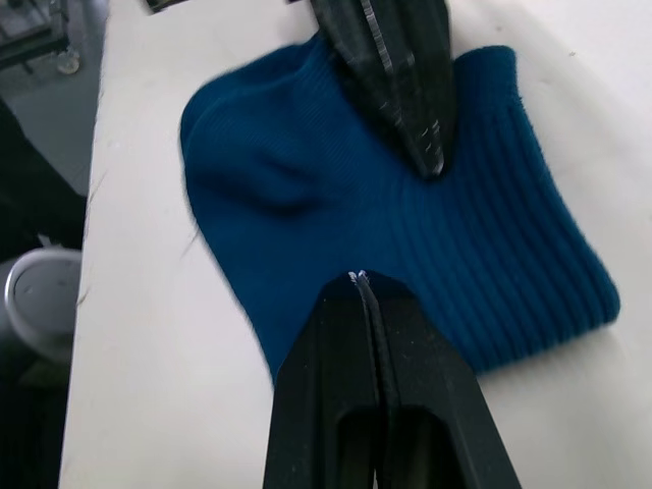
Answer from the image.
Tell me the distance from the camera to the point at x=566, y=131. (in centimeters) No need to be exact. Answer in JSON.

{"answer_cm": 12}

Tell me the distance from the camera to the point at x=519, y=336. (in centimeters) No need to be exact. Answer in JSON.

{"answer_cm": 9}

Tell me the distance from the camera to the point at x=335, y=45. (in centimeters) No need to be exact. Answer in JSON.

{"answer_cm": 10}

Tell me the distance from the camera to the point at x=630, y=447. (in centimeters) No need to be exact. Answer in JSON.

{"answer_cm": 8}

Tell me the distance from the camera to the point at x=275, y=60. (in centimeters) No need to be exact. Answer in JSON.

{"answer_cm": 13}

Tell me the distance from the camera to the point at x=271, y=146. (in centimeters) No need to be exact. Answer in JSON.

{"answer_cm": 11}

